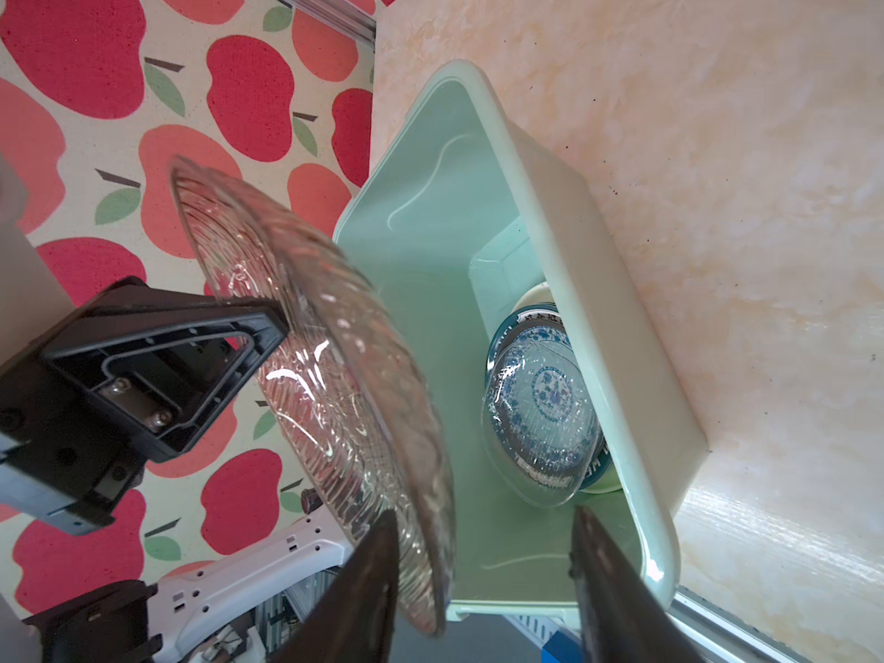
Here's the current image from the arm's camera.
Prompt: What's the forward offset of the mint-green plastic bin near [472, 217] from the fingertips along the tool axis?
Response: Roughly 37.5 centimeters.

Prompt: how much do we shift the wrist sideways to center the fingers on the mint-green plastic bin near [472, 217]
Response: 1.2 centimeters to the left.

